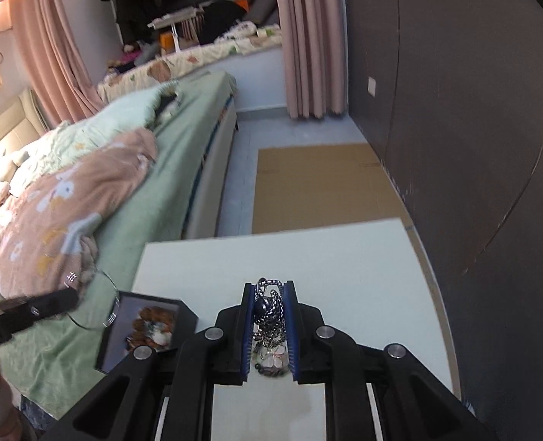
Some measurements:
The direct distance between the point at (178, 69) and the box seen at (149, 325) works out to 1719 mm.
Seen from the camera, the box seen at (149, 325) lies at a depth of 257 mm.
The camera is separated from the point at (178, 69) by 1344 mm.
Seen from the camera, the point at (138, 273) lies at a depth of 345 mm.
Of the point at (391, 171) and the point at (275, 42), the one sitting further away is the point at (275, 42).
The point at (288, 40) is at a depth of 1132 mm.
The Euclidean distance from the point at (449, 318) to the point at (373, 379) measures 828 mm.
Comparing the point at (373, 379) and the point at (449, 318), the smaller distance from the camera belongs to the point at (373, 379).
